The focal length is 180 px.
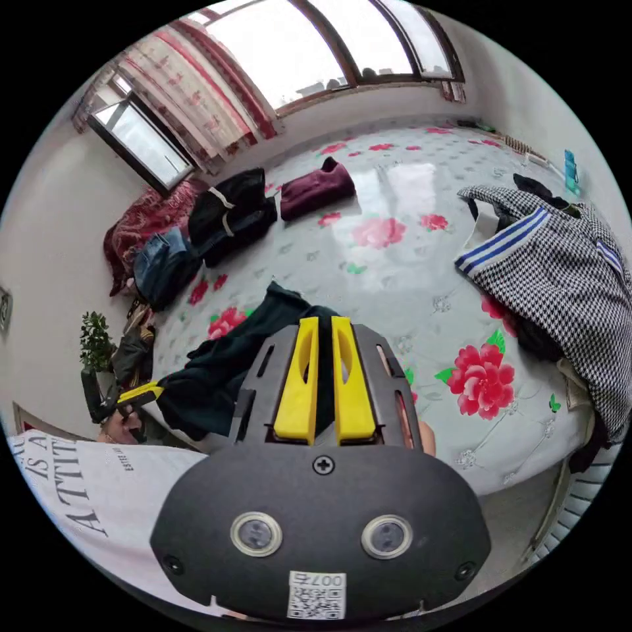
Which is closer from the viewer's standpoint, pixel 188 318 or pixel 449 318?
pixel 449 318

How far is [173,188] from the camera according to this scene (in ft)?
3.743

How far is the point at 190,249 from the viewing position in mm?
751

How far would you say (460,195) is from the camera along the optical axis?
37.4 cm

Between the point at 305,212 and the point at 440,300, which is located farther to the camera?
the point at 305,212

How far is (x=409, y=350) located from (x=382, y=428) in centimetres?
28.3

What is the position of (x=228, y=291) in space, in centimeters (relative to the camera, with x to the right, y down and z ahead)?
(-30.1, -10.3, 60.3)

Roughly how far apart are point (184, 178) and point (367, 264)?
207.7 centimetres

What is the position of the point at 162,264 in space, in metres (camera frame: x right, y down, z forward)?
(-0.723, -0.269, 0.685)

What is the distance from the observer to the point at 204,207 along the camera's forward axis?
0.592m

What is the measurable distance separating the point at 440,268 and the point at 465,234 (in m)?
0.141

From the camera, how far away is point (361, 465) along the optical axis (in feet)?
0.142

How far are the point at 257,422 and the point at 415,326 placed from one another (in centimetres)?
32.8

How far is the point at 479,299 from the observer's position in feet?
0.904

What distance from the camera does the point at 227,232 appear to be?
24.23 inches

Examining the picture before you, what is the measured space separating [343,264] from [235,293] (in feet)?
1.195

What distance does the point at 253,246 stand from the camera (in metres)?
0.661

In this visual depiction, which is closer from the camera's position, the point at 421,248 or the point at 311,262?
the point at 421,248

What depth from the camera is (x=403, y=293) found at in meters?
0.347

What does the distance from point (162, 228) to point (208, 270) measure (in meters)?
0.960

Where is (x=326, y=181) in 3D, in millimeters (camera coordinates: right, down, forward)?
(42, -490, 541)

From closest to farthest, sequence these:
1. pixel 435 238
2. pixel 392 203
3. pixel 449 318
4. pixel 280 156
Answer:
1. pixel 449 318
2. pixel 435 238
3. pixel 392 203
4. pixel 280 156

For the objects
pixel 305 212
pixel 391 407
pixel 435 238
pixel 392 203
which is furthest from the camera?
pixel 305 212
